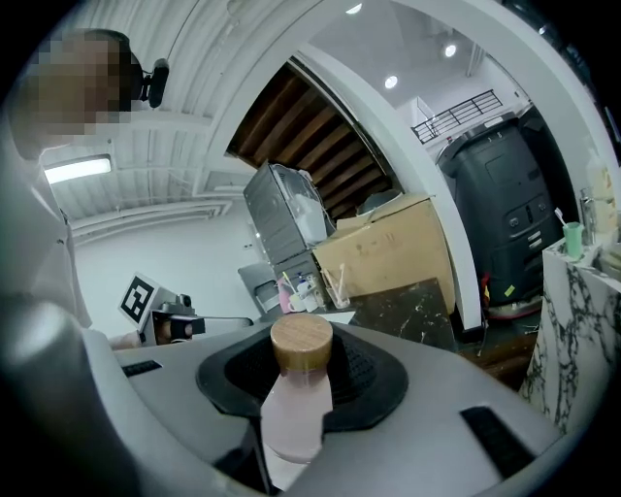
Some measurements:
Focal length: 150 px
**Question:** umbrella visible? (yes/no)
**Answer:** No.

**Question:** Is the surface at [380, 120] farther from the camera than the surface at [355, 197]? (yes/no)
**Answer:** No.

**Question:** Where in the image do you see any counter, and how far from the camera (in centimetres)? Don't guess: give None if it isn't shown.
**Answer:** [398, 306], 40 cm

